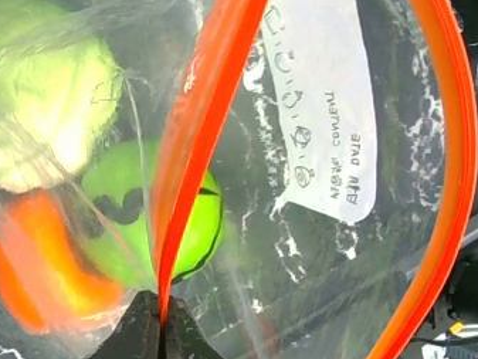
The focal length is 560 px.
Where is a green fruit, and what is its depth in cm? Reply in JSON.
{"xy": [21, 84], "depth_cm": 27.5}
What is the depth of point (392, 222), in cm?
50.8
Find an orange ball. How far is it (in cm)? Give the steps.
Pixel: (40, 281)
Edge pixels: (2, 215), (87, 328)
Size in pixels = √((87 - 2)² + (328 - 215)²) = 141 px
Actual size ≈ 7.6 cm
Distance from the camera = focal length × actual size / size in pixels = 560 × 7.6 / 141 = 30.2 cm
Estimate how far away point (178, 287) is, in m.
0.412
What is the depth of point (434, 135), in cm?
51.0
